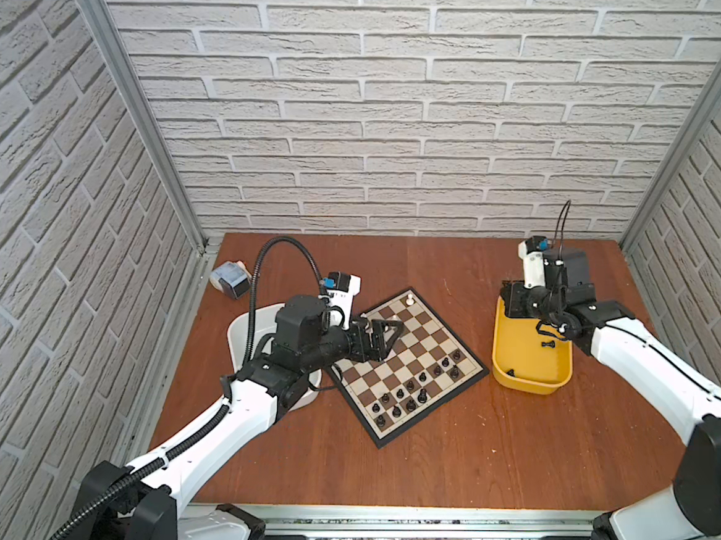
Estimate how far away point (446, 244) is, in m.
1.253
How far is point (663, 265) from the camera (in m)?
1.132
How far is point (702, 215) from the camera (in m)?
0.991
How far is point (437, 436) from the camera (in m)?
0.901
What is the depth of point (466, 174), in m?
1.125
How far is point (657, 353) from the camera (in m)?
0.546
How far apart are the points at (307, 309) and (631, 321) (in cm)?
44.6
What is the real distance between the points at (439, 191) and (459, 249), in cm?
17.6
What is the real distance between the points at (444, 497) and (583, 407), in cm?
35.8
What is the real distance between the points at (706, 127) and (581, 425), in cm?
70.8
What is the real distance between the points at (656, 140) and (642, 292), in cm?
40.2
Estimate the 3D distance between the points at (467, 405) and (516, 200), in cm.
56.6
